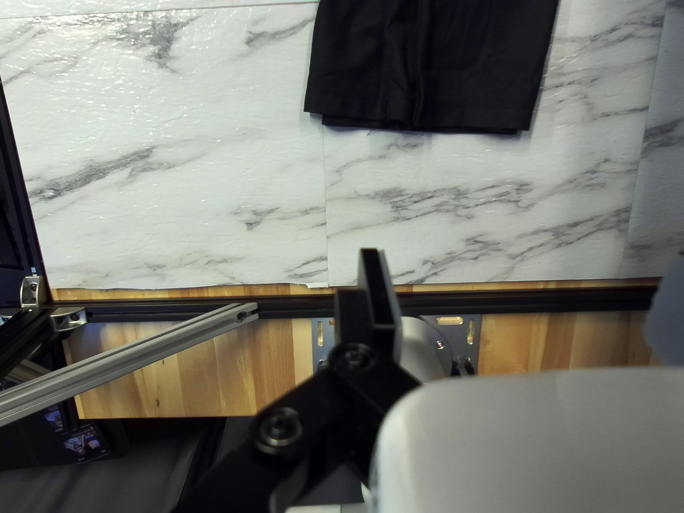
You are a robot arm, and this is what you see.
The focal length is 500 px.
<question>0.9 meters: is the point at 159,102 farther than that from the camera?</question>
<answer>No.</answer>
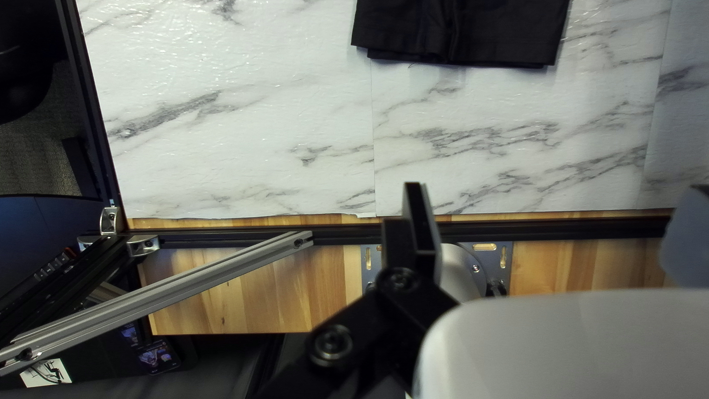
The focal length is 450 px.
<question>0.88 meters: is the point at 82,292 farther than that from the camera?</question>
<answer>No.</answer>
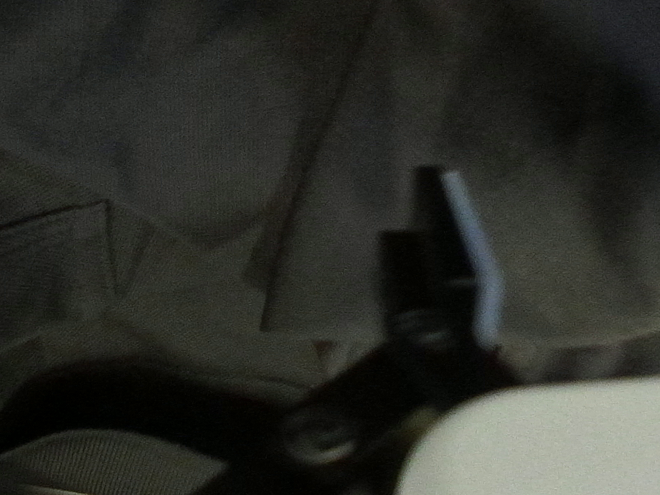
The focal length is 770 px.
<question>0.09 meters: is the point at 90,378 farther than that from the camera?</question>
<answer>Yes.</answer>
